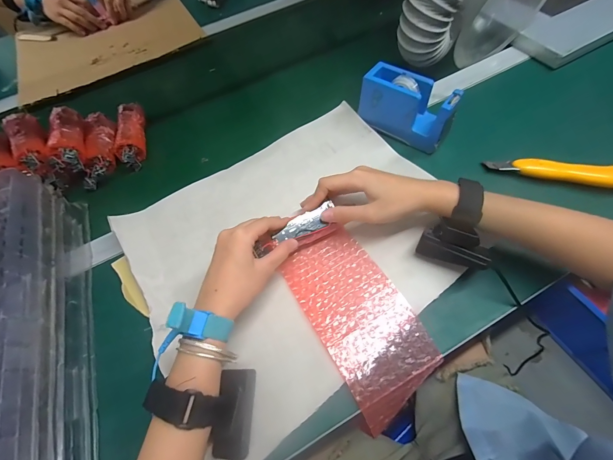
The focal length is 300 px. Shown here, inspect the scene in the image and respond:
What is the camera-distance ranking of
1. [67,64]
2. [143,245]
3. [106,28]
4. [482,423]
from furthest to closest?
[106,28], [67,64], [482,423], [143,245]

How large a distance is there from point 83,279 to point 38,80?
508mm

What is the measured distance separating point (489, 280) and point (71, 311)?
0.477 m

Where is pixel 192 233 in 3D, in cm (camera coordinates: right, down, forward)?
(-15.0, 0.5, 39.8)

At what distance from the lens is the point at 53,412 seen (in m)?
0.273

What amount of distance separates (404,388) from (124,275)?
13.53 inches

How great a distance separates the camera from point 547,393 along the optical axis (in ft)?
3.034

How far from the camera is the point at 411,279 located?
1.113 feet

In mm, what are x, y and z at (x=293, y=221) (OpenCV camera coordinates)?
(-16, -10, 358)

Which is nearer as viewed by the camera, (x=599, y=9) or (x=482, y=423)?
(x=482, y=423)

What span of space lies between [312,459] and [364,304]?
35.0cm

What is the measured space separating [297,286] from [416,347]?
13.9 centimetres

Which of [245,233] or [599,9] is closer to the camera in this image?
[245,233]

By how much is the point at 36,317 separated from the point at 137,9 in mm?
798

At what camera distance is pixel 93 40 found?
2.246ft

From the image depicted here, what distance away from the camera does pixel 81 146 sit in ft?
1.478

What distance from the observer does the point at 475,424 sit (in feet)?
1.439

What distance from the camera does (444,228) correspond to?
31.2 centimetres

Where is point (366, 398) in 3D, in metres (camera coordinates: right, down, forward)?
(0.058, 0.162, 0.294)

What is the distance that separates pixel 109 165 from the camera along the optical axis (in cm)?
47.5

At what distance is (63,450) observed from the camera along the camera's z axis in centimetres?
26.6

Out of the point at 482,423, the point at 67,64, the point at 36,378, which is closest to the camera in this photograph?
the point at 36,378

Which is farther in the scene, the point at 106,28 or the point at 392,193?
the point at 106,28
